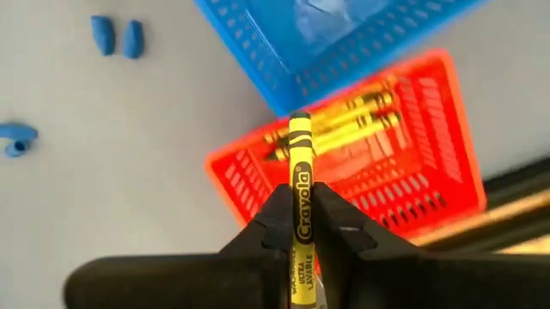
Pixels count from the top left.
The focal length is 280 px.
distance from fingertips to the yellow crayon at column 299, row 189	1.2 centimetres.
